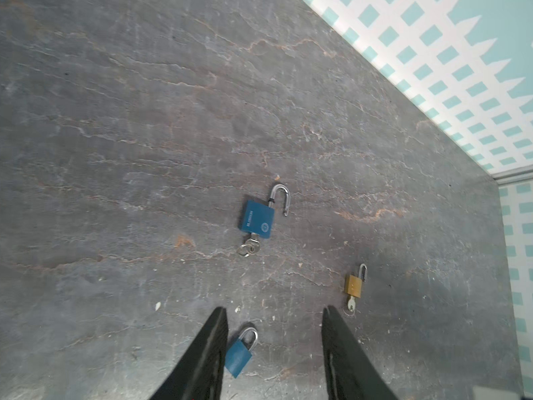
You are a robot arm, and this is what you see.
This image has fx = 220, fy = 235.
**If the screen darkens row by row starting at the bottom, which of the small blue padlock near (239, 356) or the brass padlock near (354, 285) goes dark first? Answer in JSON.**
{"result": "the small blue padlock"}

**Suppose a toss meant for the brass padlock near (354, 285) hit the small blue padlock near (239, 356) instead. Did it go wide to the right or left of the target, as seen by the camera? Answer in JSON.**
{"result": "left"}

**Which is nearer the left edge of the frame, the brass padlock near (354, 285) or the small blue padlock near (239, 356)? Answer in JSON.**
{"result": "the small blue padlock"}

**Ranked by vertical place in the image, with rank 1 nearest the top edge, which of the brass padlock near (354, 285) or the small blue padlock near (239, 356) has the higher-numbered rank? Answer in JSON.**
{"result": "the small blue padlock"}

